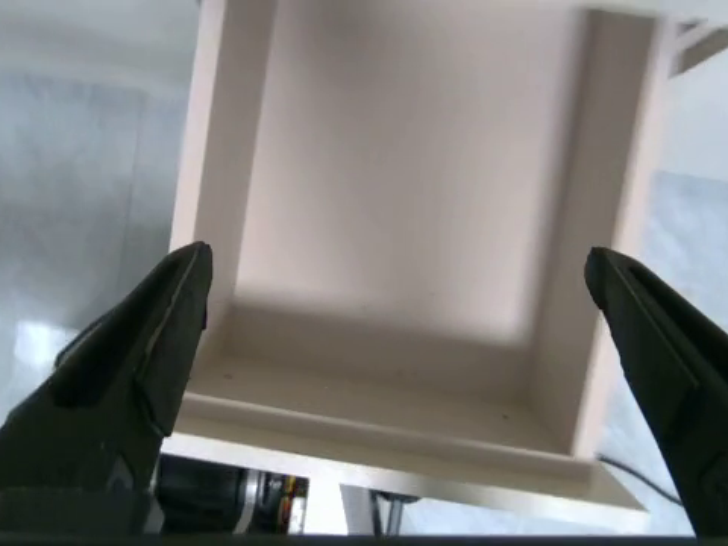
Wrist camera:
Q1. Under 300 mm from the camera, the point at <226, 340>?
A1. Nope

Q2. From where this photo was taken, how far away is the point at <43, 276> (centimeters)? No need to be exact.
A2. 87 cm

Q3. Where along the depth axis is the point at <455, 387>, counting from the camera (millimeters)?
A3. 495 mm

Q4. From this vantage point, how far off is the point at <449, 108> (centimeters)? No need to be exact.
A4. 46 cm

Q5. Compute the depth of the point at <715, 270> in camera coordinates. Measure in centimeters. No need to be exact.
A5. 80 cm

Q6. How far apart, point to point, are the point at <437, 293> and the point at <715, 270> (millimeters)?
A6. 589 mm

